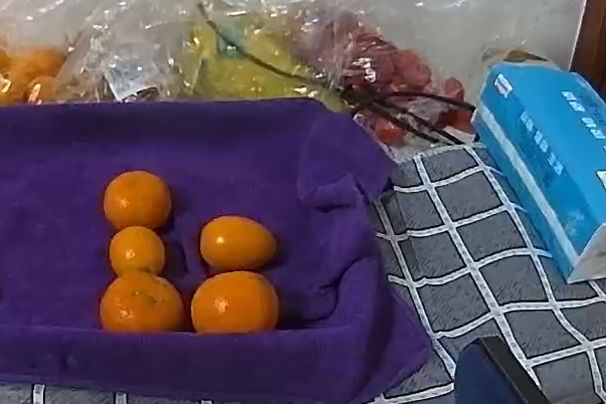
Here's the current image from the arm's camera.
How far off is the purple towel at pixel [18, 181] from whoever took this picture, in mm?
The camera is 423 millimetres from the purple towel at pixel [18, 181].
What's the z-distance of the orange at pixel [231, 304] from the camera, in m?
That's 0.291 metres.
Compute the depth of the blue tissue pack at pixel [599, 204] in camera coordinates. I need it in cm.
Somewhere near 30.4 centimetres.
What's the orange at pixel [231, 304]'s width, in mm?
About 30 millimetres.
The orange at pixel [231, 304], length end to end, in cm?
It measures roughly 4.2 centimetres.
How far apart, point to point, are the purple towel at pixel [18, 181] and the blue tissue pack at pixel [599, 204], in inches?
Approximately 14.8 inches.
